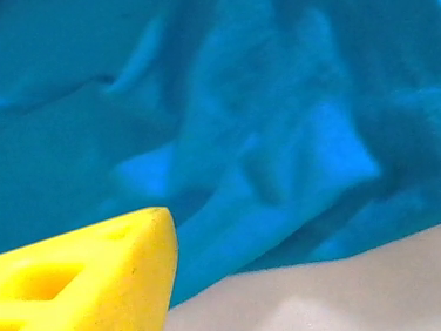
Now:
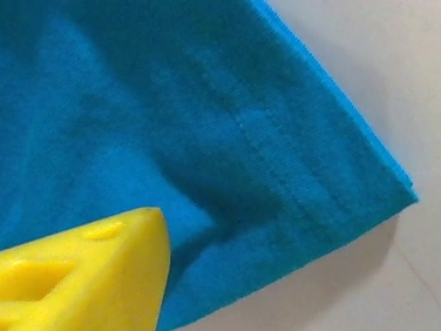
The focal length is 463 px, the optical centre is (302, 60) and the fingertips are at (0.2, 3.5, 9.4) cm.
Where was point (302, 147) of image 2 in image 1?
out of view
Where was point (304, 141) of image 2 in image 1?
out of view
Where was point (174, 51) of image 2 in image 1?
[385, 38]
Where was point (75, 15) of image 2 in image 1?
[325, 7]
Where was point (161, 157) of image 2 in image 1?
[358, 115]
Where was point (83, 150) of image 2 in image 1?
[308, 102]
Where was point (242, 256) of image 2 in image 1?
[401, 202]
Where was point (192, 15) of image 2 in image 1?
[402, 14]
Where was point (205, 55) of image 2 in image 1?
[406, 43]
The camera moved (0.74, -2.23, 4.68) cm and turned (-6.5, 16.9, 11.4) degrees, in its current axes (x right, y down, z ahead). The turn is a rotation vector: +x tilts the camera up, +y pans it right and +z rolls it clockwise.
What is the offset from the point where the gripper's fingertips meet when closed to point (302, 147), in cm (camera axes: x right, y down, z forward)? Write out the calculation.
Same point in image 1: out of view, so can't triangulate
Estimated depth ≈ 10.4 cm
Right of the camera = (x - centre x) * depth / focal length = (302 - 302) * 10.4 / 463 = 0.0 cm
Down from the camera = (y - centre y) * depth / focal length = (147 - 60) * 10.4 / 463 = 2.0 cm
Offset = (right, down, depth) - fingertips = (0.0, 2.0, 10.4) - (0.2, 3.5, 9.4) = (-0.2, -1.5, 1.0) cm
Between the fingers? no
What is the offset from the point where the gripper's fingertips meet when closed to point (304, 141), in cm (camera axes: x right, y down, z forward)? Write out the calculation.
Same point in image 1: out of view, so can't triangulate
Estimated depth ≈ 10.3 cm
Right of the camera = (x - centre x) * depth / focal length = (304 - 302) * 10.3 / 463 = 0.0 cm
Down from the camera = (y - centre y) * depth / focal length = (141 - 60) * 10.3 / 463 = 1.8 cm
Offset = (right, down, depth) - fingertips = (0.0, 1.8, 10.3) - (0.2, 3.5, 9.4) = (-0.2, -1.7, 0.9) cm
Between the fingers? no
